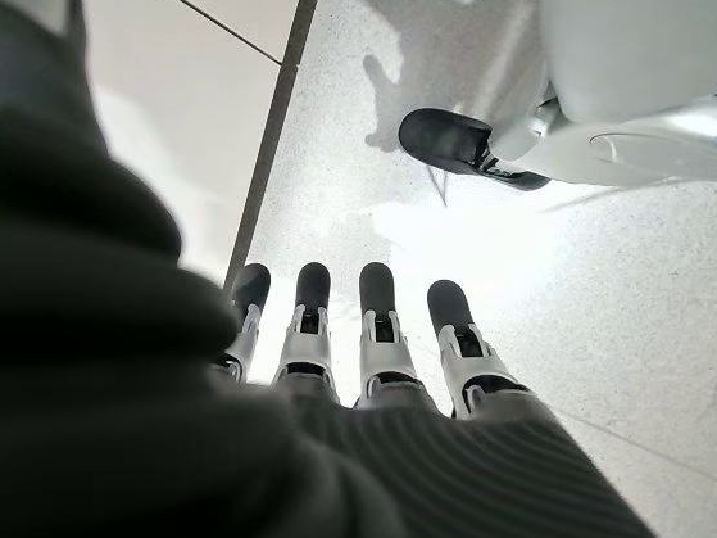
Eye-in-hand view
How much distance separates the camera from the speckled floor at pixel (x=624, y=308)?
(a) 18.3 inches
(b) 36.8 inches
(a)
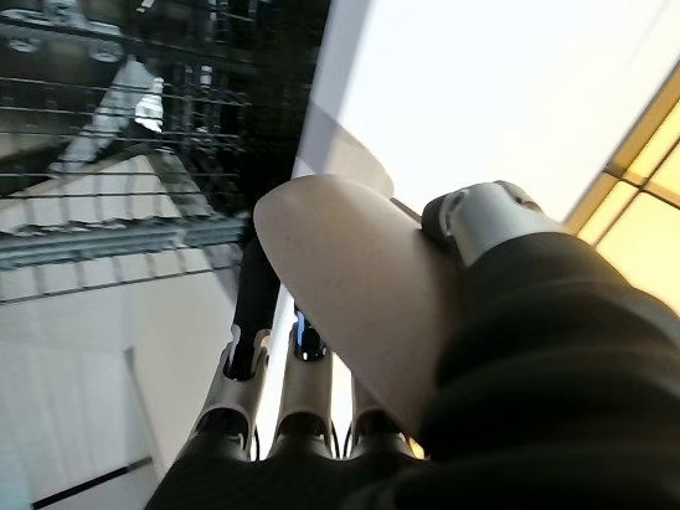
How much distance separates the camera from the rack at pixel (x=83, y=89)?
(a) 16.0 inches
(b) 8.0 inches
(a)
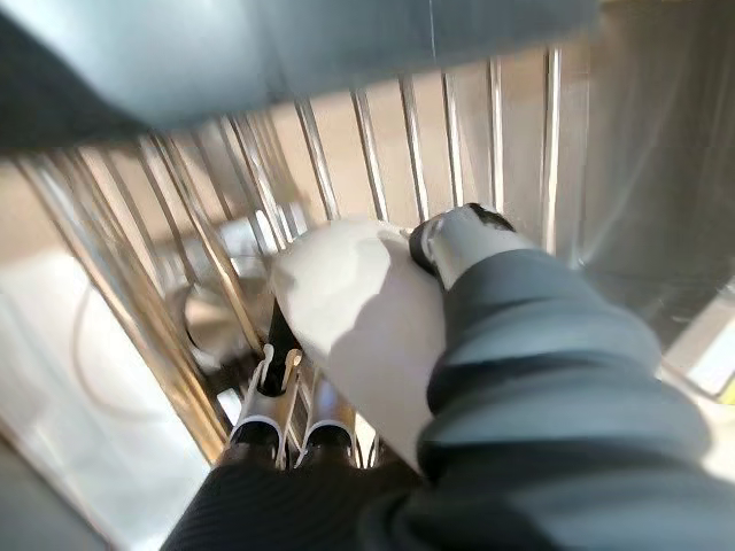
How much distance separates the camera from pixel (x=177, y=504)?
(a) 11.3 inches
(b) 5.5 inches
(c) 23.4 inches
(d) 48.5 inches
(a)
